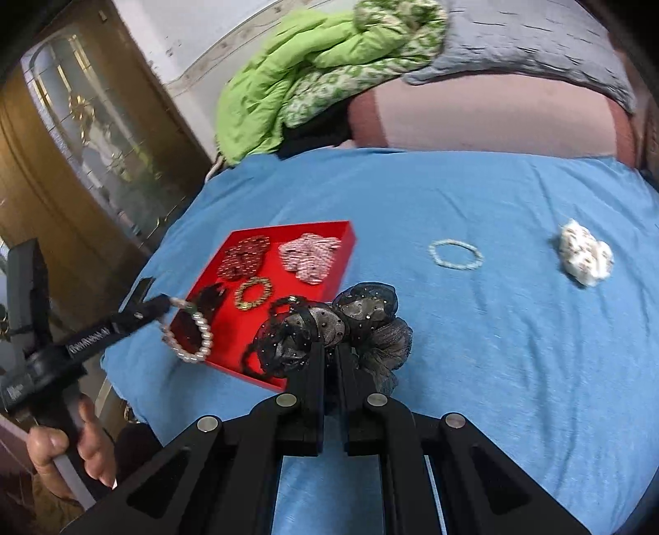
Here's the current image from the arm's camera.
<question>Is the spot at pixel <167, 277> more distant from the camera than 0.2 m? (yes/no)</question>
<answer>Yes</answer>
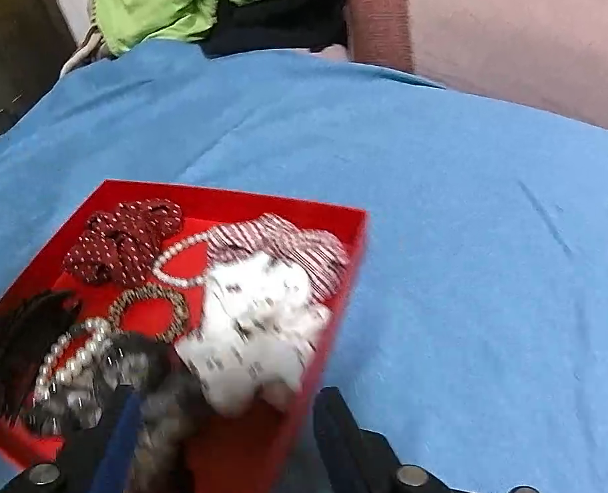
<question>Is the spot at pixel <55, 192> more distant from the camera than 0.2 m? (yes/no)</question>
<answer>Yes</answer>
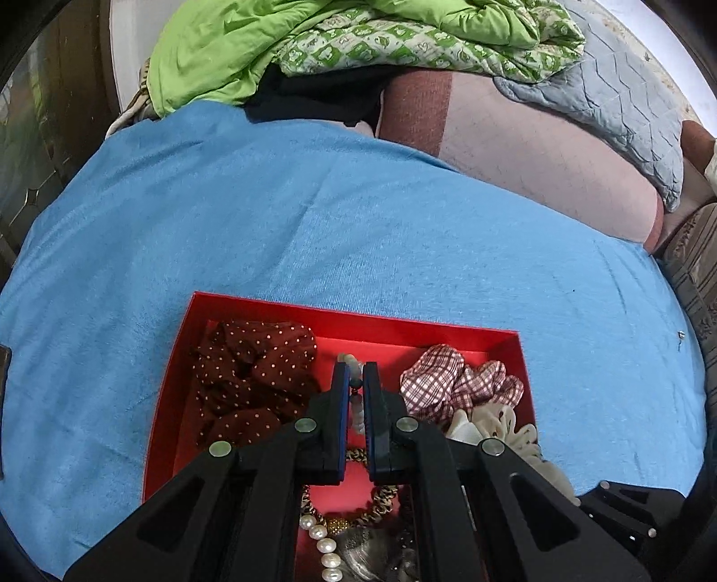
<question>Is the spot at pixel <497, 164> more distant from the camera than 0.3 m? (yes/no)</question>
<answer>Yes</answer>
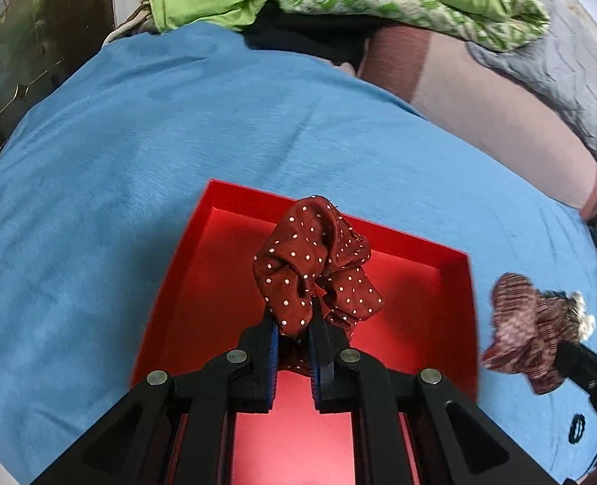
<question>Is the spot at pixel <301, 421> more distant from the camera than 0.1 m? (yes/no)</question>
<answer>Yes</answer>
